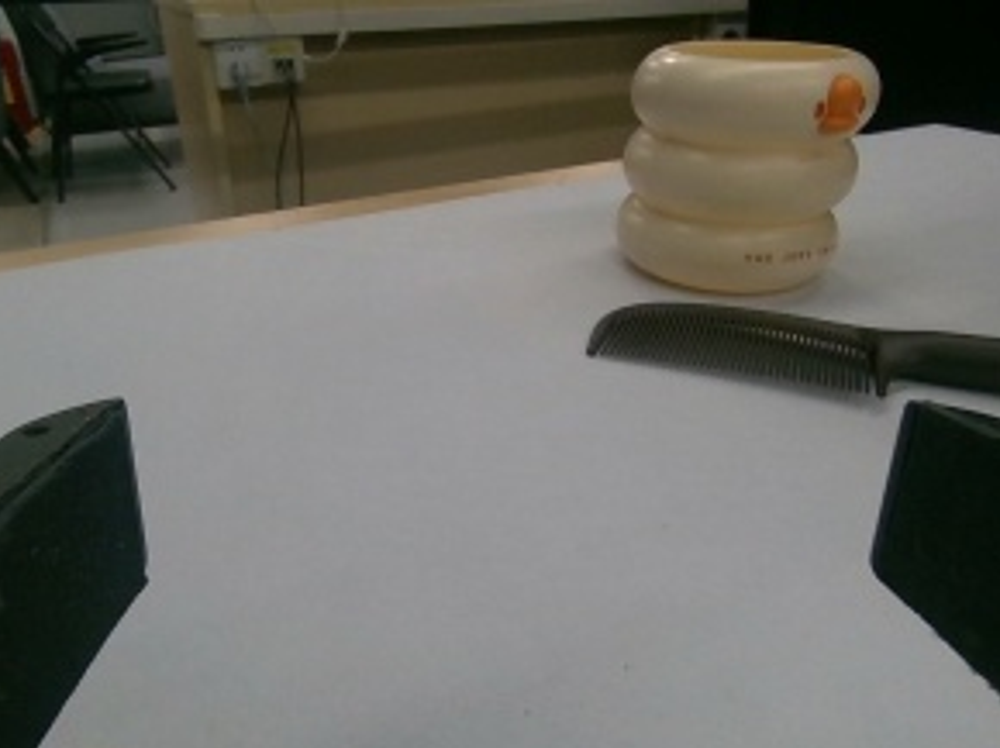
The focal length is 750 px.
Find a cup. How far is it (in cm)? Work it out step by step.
Pixel: (753, 108)
Endpoints: (625, 153), (855, 177)
Size in pixels = √((855 - 625)² + (177 - 153)²) = 231 px
Real size ≈ 9.9 cm
Distance from the camera = focal length · real size / size in pixels = 750 · 9.9 / 231 = 32.1 cm
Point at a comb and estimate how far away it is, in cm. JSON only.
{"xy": [674, 336], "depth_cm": 30.2}
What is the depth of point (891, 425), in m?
0.26
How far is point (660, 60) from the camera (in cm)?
32.7
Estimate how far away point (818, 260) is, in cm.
34.1
